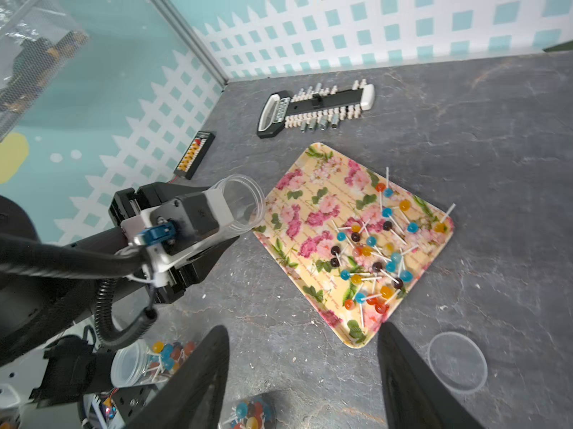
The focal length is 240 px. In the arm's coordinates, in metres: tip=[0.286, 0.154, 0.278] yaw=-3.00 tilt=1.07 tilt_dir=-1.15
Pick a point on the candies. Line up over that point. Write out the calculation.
Candies: pixel (370, 252)
Going straight down, the gripper lands at: (393, 358)
Offset right in the picture ≈ -0.007 m
Offset up in the picture ≈ 0.125 m
Picture right, in the arm's axes = (cos(yaw), sin(yaw)) = (cos(-3.00), sin(-3.00)) = (-0.990, -0.141)
Picture up, in the arm's axes = (-sin(yaw), cos(yaw)) = (0.141, -0.990)
Move = offset right × picture right + offset up × picture up = -0.007 × (-0.990, -0.141) + 0.125 × (0.141, -0.990) = (0.025, -0.123) m
Target = tip + move = (0.286, 0.154) + (0.025, -0.123) = (0.311, 0.031) m
Distance to move = √(0.025² + (-0.123)²) = 0.126 m
Lined up already (within 0.02 m)? 0.126 ≥ 0.02, so no
